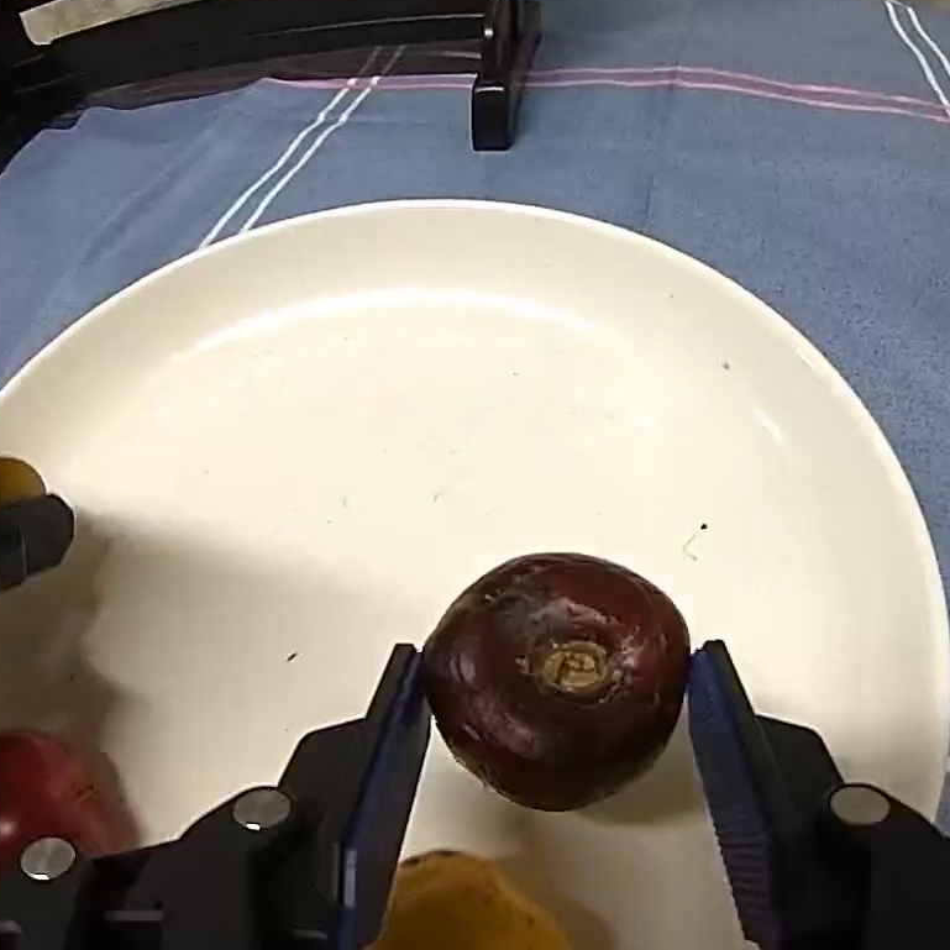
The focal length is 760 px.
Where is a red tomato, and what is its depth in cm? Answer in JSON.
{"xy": [15, 788], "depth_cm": 10.7}
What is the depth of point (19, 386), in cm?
18.3
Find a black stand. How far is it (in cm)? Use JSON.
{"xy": [21, 85], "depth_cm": 35.0}
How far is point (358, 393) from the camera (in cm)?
20.7
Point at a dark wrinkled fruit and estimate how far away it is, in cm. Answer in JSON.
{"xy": [557, 666], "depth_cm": 11.1}
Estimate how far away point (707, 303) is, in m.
0.19
